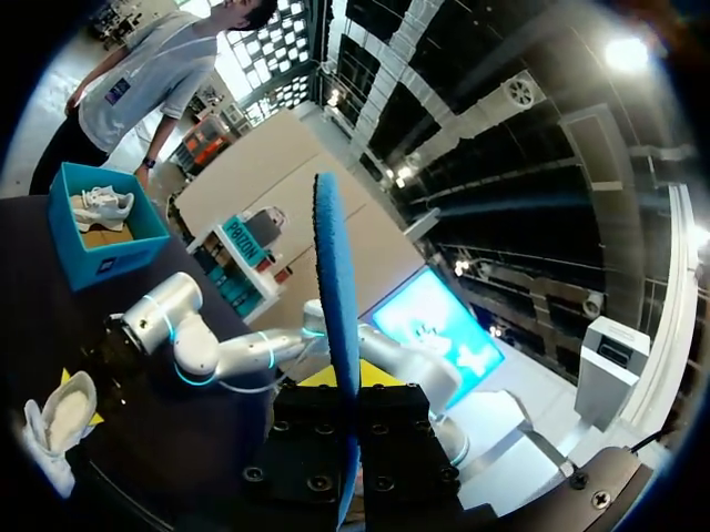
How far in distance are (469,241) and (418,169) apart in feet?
9.142

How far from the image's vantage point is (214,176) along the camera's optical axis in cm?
213.2

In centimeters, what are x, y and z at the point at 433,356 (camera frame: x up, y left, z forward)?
(-14.7, -13.9, 37.3)

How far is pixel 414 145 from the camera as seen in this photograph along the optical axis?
5845 mm

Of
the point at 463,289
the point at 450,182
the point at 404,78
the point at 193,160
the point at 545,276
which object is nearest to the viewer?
the point at 193,160

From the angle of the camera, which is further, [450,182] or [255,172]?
[450,182]

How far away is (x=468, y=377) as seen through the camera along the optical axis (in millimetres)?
1592

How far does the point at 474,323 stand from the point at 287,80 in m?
7.953

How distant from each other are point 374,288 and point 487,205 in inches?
180.02

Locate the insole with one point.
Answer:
[335, 300]

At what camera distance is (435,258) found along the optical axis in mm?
8460

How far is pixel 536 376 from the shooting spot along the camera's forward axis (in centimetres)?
199.1

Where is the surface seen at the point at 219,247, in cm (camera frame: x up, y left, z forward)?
(18.6, 103.9, 160.7)

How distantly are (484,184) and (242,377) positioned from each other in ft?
20.241

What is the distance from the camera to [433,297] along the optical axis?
1.872m

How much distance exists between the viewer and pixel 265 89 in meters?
5.229

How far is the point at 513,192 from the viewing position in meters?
4.261

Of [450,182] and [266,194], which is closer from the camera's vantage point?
[266,194]
